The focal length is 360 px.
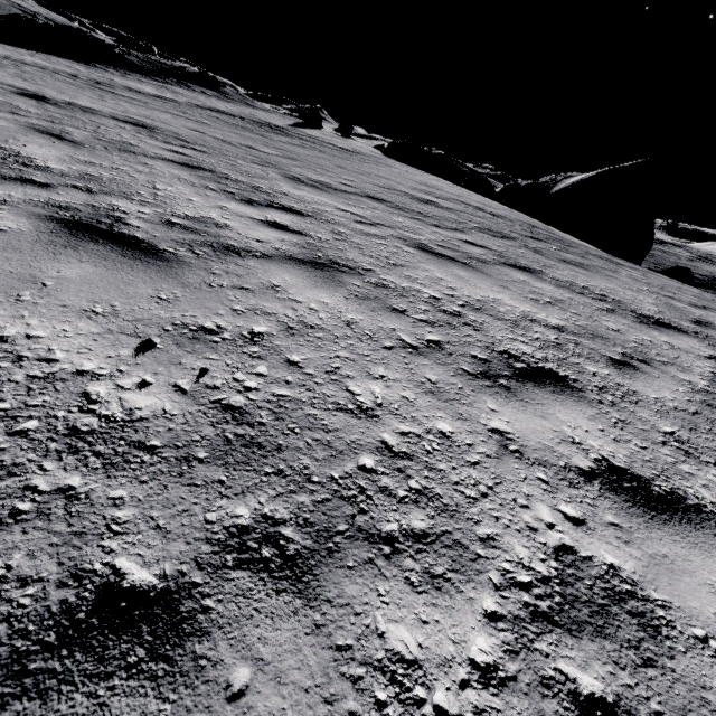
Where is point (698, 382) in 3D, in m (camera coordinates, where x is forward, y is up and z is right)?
(3.62, -0.24, 3.44)

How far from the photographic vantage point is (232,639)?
914 millimetres

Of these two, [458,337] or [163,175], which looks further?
[163,175]

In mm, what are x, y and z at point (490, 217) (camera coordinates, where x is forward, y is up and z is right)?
(11945, 4685, 4423)

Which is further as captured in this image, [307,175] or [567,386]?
[307,175]

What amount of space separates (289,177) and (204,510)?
8122mm

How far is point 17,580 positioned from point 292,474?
30.7 inches

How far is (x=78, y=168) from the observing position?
4.10 m

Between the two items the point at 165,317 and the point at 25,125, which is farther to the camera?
the point at 25,125

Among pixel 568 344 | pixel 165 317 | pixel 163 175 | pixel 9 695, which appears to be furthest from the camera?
pixel 163 175

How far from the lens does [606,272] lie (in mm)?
8258

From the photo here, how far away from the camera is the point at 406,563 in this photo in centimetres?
121

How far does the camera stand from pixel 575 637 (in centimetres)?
115

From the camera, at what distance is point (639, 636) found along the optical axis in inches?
47.6

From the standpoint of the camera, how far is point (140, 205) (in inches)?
141

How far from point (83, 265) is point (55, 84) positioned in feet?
45.8

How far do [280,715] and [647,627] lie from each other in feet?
4.14

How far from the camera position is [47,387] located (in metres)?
1.42

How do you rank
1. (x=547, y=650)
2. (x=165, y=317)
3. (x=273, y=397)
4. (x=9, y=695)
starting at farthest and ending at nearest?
(x=165, y=317) > (x=273, y=397) > (x=547, y=650) > (x=9, y=695)

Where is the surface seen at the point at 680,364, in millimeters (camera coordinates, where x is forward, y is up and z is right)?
(3961, -68, 3571)

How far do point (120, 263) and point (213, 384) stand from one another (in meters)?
1.43

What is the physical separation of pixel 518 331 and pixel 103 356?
326cm

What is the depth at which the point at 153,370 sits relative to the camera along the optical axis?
1.66 metres
